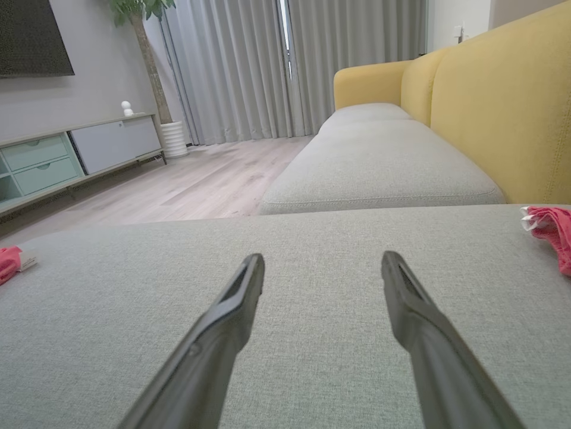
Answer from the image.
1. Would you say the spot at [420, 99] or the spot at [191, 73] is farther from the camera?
The spot at [191, 73]
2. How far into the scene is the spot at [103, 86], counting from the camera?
Roughly 9.4 feet
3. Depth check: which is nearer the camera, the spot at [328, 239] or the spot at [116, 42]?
The spot at [328, 239]
